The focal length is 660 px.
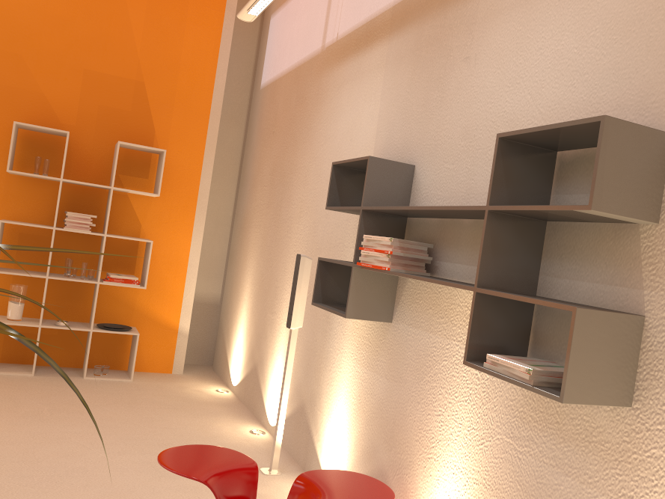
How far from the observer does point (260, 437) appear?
464cm

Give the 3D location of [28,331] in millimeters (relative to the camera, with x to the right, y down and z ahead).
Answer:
(-2612, 707, 5733)

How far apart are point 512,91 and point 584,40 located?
0.39 meters

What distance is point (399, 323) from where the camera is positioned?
126 inches

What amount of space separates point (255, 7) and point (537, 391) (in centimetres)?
321

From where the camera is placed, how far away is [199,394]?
5577mm

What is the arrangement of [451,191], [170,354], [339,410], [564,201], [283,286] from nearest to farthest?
[564,201] → [451,191] → [339,410] → [283,286] → [170,354]

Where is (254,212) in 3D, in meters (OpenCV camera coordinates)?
(-0.70, -0.33, 5.97)

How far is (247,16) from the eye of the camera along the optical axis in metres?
4.41

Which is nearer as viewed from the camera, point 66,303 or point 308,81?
point 308,81

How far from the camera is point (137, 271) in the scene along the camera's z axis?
19.8 ft

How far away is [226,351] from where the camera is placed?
6240 mm

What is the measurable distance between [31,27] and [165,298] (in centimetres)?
257

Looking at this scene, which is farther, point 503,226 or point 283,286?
point 283,286

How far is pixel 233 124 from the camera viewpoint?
6787 millimetres

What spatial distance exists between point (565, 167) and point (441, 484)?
4.45ft

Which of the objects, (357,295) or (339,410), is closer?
(357,295)

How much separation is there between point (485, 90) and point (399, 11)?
3.77 ft

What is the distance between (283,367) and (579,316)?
3.15 m

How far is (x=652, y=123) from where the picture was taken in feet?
6.38

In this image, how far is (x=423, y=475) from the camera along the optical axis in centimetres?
284

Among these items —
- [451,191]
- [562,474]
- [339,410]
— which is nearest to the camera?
[562,474]

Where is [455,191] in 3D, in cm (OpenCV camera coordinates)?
(54, -25, 290)
